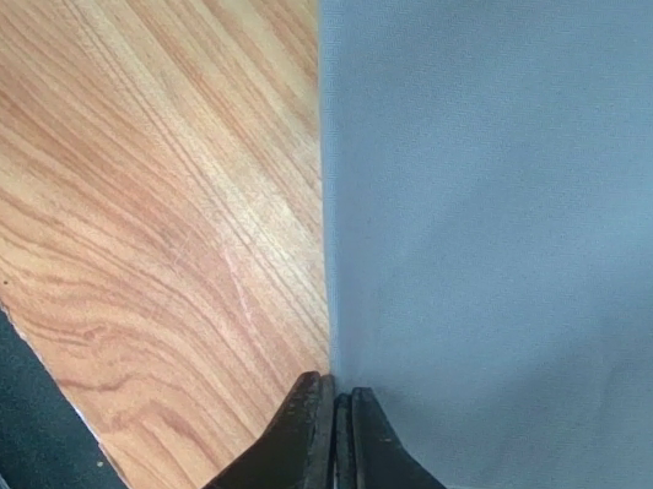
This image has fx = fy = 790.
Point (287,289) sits 156 mm from the camera.
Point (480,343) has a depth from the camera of 145 mm.
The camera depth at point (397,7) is 150 mm.
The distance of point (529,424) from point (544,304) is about 22 mm.
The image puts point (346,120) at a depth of 152 mm.
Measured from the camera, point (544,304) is 142 mm away.
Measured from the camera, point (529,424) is 143 mm away.
